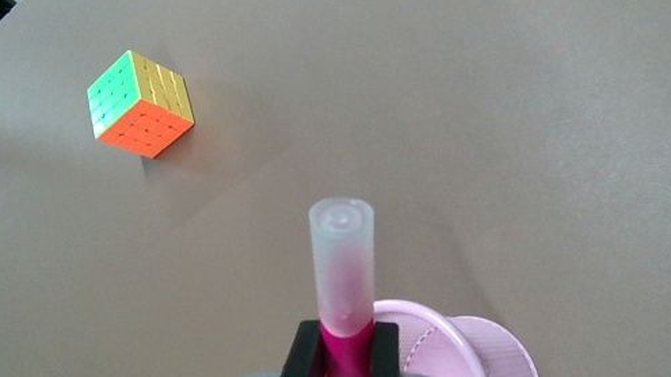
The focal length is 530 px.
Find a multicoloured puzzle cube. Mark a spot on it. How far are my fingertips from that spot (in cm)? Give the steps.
Where the fingertips would meet: pixel (347, 375), depth: about 16.4 cm
Multicoloured puzzle cube: pixel (143, 102), depth: about 42.7 cm
Ahead = object depth - fingertip depth = 42.7 - 16.4 = 26.3 cm
Right of the fingertips: about -18.3 cm
Down from the fingertips: about -12.3 cm
Total distance = sqrt(ahead^2 + right^2 + down^2) = sqrt(26.3^2 + (-18.3)^2 + (-12.3)^2) = 34.3 cm
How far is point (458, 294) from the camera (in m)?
0.313
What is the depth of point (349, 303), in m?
0.137
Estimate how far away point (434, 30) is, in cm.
37.0
